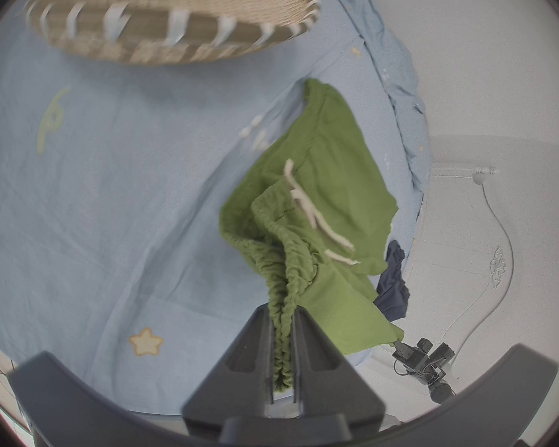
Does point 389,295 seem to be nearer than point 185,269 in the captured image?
No

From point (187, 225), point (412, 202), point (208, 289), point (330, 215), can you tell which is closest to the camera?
point (187, 225)

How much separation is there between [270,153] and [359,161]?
7.13 inches

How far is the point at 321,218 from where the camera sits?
20.9 centimetres

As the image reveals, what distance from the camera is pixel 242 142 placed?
15.8 centimetres

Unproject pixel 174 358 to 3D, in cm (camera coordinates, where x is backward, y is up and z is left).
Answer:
(-14.5, -15.3, 11.8)

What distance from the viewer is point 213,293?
0.552 ft

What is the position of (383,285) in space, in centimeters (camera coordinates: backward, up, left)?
(-50.7, -21.2, -35.0)

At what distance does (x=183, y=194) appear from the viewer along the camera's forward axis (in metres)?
0.134

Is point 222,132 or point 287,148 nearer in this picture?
point 222,132

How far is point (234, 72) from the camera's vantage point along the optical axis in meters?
0.135

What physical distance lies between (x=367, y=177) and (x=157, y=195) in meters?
0.334

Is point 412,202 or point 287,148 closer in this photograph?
point 287,148

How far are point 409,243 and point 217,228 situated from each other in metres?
1.019

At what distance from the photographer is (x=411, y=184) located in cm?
68.5

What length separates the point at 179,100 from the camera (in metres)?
0.114

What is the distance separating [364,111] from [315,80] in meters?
0.206

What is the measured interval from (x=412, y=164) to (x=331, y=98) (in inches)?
26.35

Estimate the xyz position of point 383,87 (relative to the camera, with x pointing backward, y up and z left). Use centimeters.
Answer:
(-38.6, 41.6, -32.1)

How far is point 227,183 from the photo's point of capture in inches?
6.21

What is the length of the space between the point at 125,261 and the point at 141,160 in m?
0.084

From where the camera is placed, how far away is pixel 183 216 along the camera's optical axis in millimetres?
138

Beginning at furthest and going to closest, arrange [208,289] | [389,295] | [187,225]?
[389,295]
[208,289]
[187,225]
